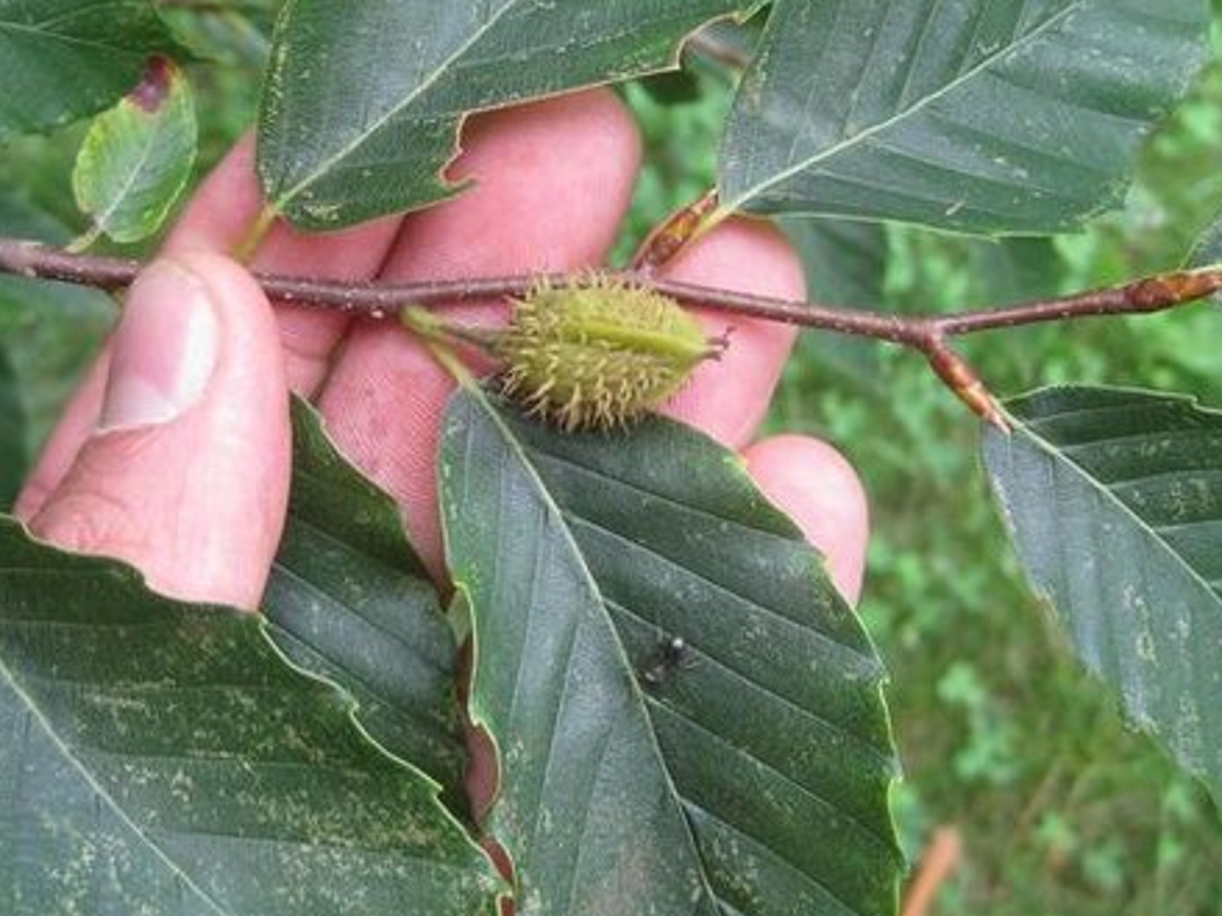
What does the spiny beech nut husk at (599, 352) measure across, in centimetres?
1.6 centimetres, roughly.
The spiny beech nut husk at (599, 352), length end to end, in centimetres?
Probably 2.4 centimetres.
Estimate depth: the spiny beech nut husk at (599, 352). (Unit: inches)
Close to 11.5 inches.
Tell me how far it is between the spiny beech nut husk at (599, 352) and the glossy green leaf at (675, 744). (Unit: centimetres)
4.3 centimetres or so.
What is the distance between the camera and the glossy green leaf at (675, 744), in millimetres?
Estimated at 292 millimetres.
